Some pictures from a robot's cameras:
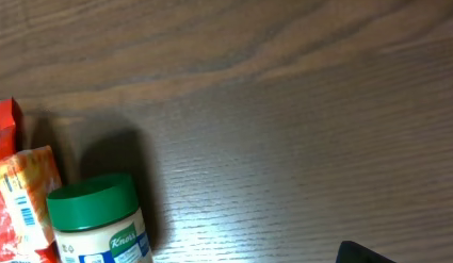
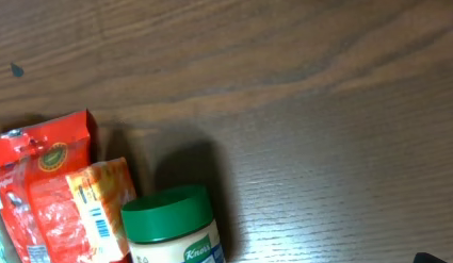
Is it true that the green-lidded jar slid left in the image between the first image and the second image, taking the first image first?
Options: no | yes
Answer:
no
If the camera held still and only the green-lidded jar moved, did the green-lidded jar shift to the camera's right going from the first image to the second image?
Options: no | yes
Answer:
yes
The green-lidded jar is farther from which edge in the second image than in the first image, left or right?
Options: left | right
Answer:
left
